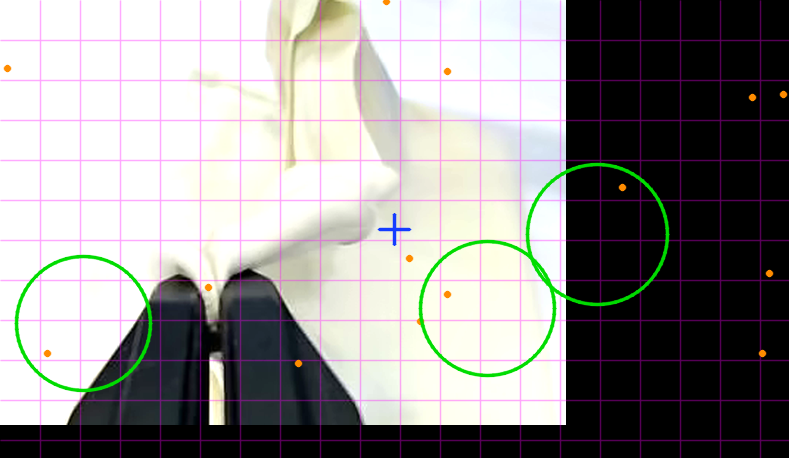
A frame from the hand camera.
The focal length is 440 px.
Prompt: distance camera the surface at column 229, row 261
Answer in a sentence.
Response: The z-distance from the camera to the surface at column 229, row 261 is 9.0 centimeters.

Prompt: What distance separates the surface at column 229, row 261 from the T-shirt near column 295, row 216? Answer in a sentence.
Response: A straight line from the surface at column 229, row 261 to the T-shirt near column 295, row 216 would be 2.0 centimeters long.

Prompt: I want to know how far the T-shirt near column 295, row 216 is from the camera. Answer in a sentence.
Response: The distance from the camera to the T-shirt near column 295, row 216 is 10.2 centimeters.

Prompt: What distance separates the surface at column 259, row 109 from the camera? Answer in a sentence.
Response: Looking through the camera, the surface at column 259, row 109 is about 33.6 centimeters away.

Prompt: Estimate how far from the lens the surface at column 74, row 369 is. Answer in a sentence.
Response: The surface at column 74, row 369 appears at a camera distance of 18.4 centimeters.

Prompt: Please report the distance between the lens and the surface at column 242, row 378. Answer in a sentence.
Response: The distance between the lens and the surface at column 242, row 378 is 6.0 centimeters.

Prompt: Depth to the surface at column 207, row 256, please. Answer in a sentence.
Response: The camera sees the surface at column 207, row 256 at a depth of 9.1 centimeters.

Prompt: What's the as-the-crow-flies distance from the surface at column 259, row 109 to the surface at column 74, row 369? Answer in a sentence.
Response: A string stretched from the surface at column 259, row 109 to the surface at column 74, row 369 would measure 22.1 centimeters.

